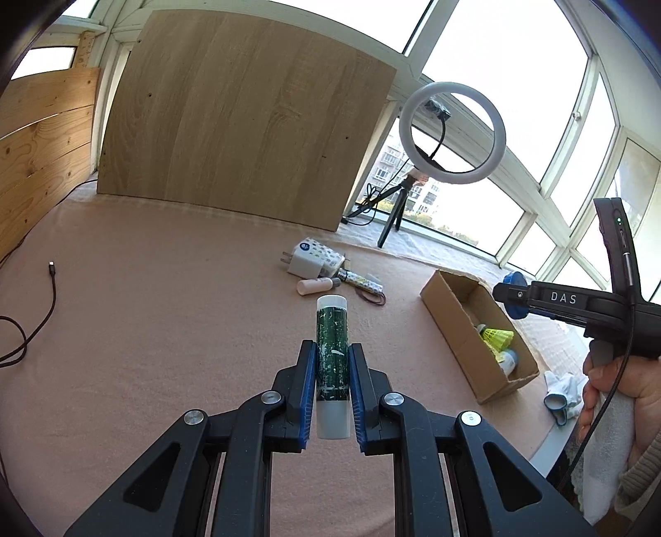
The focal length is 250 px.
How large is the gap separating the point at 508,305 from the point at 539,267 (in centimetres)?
171.0

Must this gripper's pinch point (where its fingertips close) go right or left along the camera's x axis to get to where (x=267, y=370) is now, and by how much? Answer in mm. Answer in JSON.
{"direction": "left", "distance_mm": 66}

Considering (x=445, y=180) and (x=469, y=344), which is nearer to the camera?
(x=469, y=344)

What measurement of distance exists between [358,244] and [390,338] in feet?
0.85

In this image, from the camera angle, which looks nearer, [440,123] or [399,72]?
[399,72]

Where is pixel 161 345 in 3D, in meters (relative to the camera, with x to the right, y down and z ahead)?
(-0.172, 0.064, 0.209)

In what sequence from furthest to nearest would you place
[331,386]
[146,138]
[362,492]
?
[146,138] → [362,492] → [331,386]

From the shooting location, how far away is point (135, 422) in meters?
0.14

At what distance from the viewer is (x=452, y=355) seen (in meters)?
0.38

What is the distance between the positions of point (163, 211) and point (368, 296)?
396mm

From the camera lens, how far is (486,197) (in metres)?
0.83

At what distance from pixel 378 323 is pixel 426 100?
0.53 metres

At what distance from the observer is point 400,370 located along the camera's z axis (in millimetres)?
315

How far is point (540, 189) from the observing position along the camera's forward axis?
83.3 centimetres

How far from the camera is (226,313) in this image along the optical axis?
277 millimetres

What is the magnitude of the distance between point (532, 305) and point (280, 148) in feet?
1.53

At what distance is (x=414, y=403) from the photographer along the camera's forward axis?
2.86 inches

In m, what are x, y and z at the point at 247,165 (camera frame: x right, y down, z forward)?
(-0.161, -0.219, 0.430)

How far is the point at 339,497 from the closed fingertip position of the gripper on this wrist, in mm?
158

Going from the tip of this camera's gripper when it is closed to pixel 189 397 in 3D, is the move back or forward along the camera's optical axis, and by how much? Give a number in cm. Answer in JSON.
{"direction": "forward", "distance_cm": 5.5}

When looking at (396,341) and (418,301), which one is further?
(418,301)

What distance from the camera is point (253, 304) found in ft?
1.01

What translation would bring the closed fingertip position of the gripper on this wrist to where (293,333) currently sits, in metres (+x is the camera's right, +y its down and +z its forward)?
(-0.045, 0.027, 0.168)

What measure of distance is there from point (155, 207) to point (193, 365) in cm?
33.2

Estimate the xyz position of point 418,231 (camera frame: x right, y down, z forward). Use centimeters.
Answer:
(28.9, -16.6, 80.7)

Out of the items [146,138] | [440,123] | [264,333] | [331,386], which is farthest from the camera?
[440,123]

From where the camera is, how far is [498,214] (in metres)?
0.91
